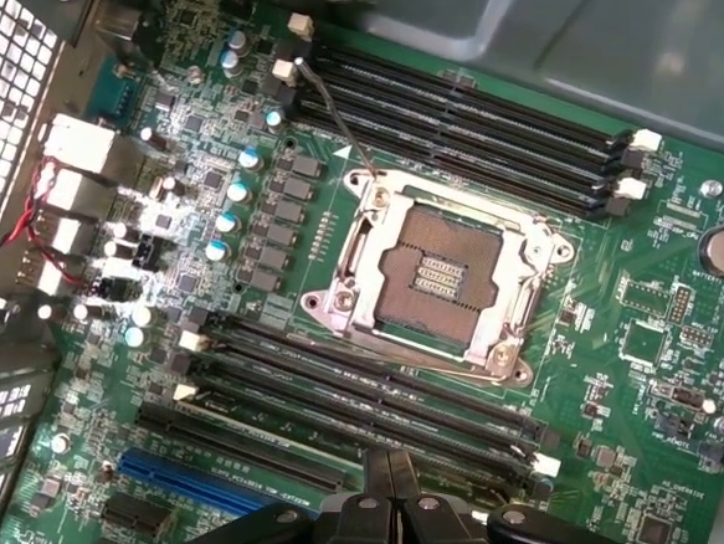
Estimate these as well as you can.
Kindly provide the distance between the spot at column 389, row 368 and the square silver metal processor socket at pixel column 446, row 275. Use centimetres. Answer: Approx. 4.7 centimetres.
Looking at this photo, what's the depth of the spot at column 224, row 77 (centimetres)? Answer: Approx. 21.6 centimetres.
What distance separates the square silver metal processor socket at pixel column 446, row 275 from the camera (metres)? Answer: Approx. 0.211 metres.
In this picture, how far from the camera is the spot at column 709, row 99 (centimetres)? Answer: Approx. 18.6 centimetres.
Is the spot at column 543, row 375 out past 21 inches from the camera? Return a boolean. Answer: False
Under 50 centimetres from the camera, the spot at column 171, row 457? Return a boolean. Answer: True
